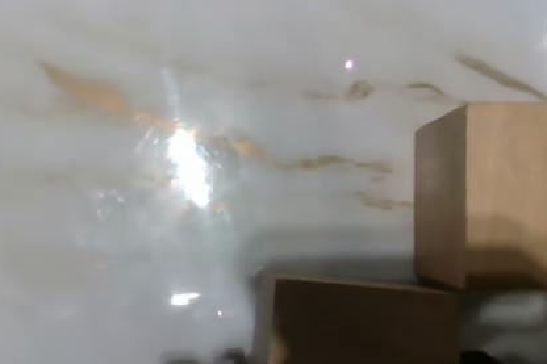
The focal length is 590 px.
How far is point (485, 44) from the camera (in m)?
0.251
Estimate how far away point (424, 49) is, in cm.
24.9
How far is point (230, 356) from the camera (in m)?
0.247
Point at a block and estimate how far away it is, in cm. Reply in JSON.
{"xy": [527, 166], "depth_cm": 19.2}
